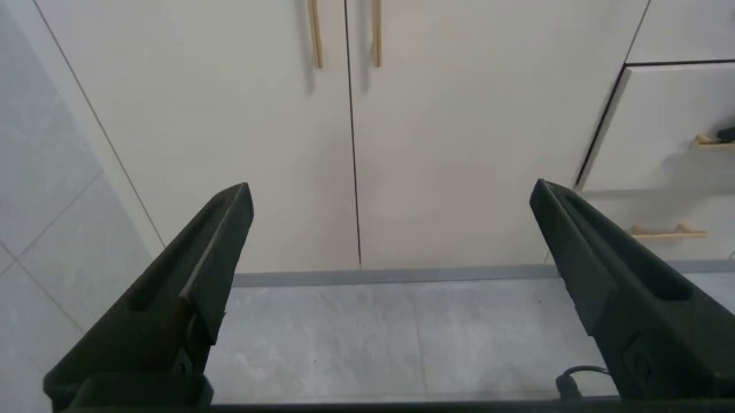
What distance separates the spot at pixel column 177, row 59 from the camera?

It's 0.497 m away.

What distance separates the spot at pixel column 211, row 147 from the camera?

It's 0.586 m away.

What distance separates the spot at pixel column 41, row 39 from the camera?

It's 0.475 m away.

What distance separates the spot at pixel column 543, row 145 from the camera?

It's 0.602 m away.

